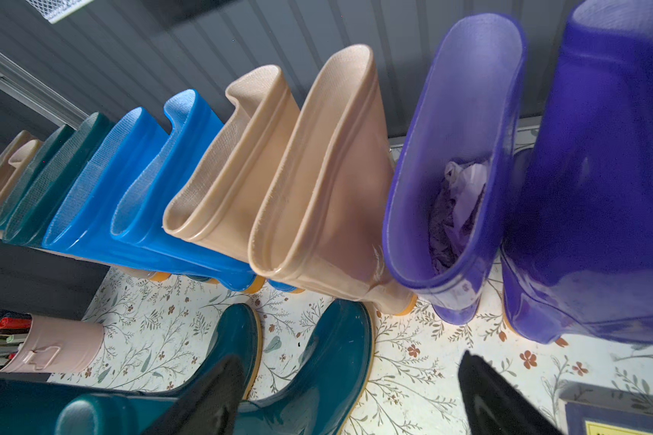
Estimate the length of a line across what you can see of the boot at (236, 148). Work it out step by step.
Physical size ≈ 15.4 cm
Edge pixels: (203, 246), (265, 66)
Apparent size = sqrt((265 - 203)^2 + (246 - 66)^2) = 190 px
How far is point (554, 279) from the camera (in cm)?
18.0
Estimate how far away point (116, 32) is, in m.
0.433
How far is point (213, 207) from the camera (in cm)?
18.2
